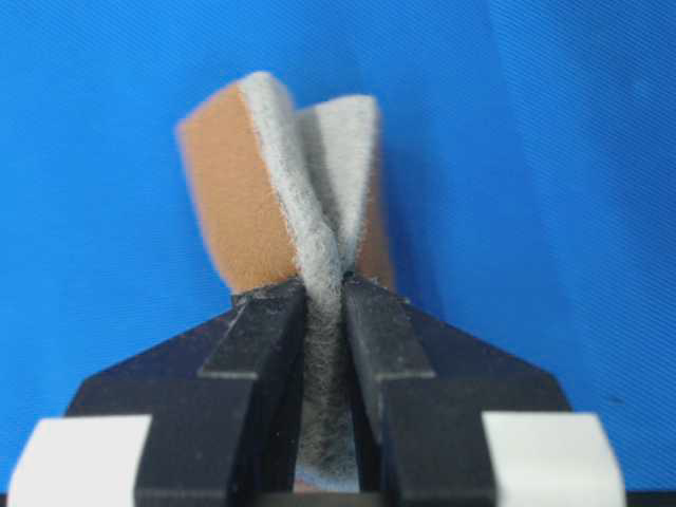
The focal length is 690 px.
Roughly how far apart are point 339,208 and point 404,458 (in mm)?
99

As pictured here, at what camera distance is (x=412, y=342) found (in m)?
0.097

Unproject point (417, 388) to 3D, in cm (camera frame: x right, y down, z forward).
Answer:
(1.0, 1.5, 8.0)

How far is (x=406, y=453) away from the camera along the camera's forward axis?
7.0cm

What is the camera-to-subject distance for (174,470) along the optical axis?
0.067 meters

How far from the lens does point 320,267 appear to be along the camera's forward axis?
0.146m

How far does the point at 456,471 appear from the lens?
67 millimetres

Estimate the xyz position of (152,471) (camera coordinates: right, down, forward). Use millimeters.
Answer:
(-18, 20, 67)

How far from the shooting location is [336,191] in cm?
16.3

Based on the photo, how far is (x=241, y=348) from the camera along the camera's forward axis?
0.096 metres

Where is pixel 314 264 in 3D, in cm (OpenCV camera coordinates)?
(-0.4, 0.0, 14.6)

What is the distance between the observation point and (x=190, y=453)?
69mm

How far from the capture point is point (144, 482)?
6.6cm
